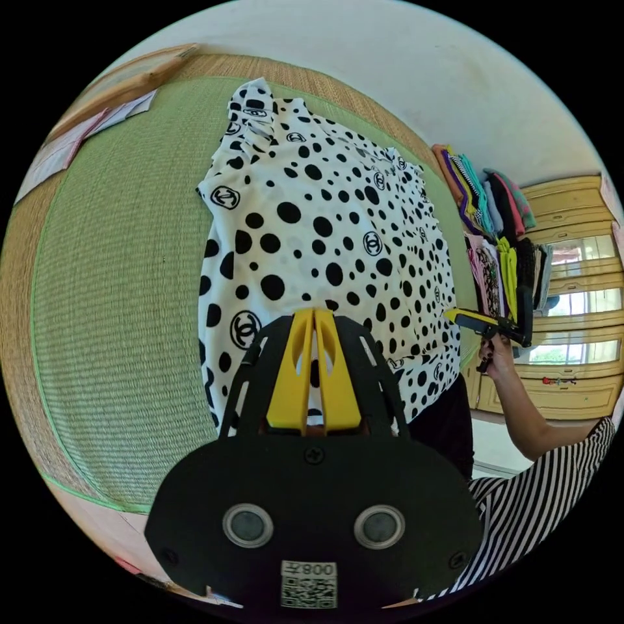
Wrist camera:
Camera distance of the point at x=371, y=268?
The camera is separated from the point at x=371, y=268 by 28.3 cm.
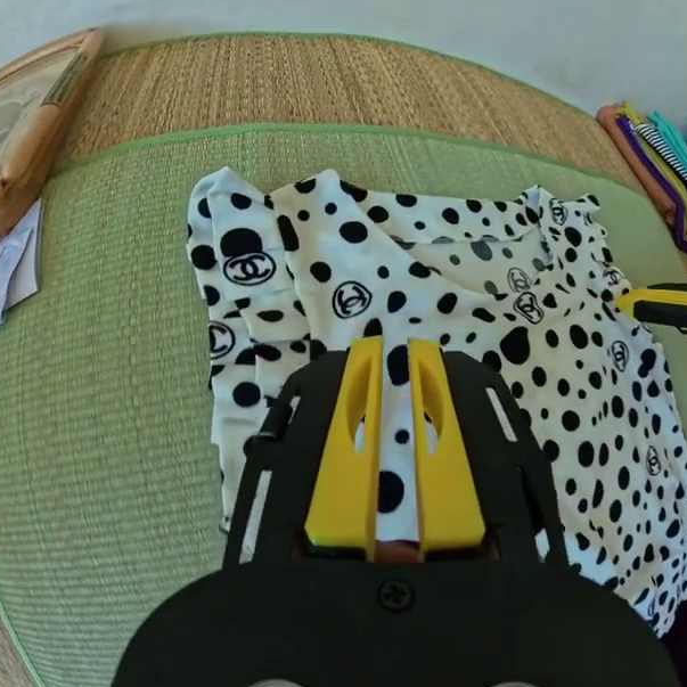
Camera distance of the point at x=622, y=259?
The camera is separated from the point at x=622, y=259 by 40.0 cm.
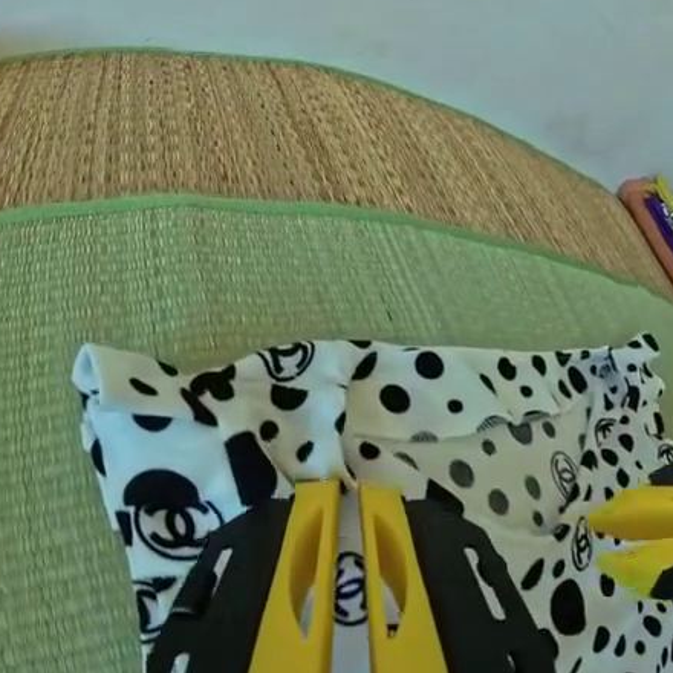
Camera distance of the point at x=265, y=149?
The camera is separated from the point at x=265, y=149 by 38.8 cm.
